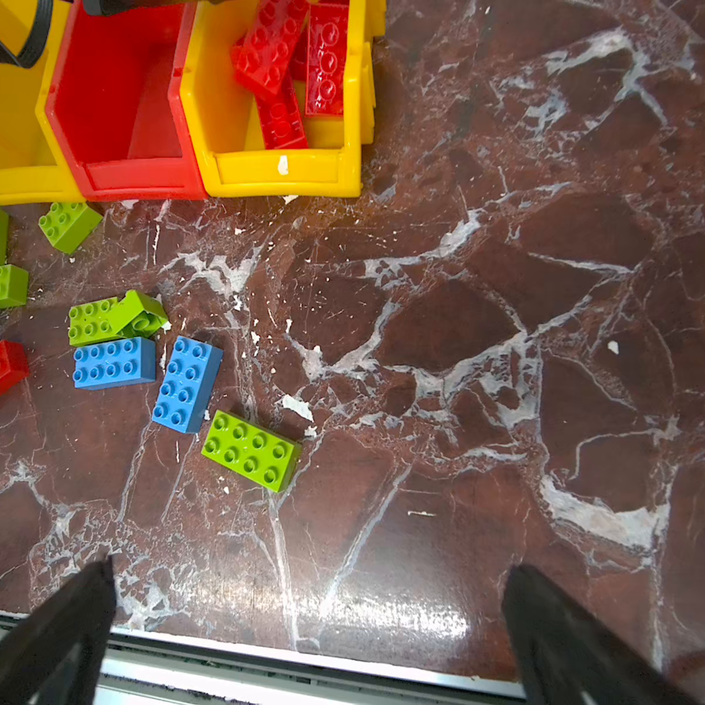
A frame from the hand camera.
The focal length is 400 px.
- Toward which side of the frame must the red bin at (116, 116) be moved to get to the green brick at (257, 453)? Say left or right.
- Right
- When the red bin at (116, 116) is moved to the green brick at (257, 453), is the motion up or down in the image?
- Down
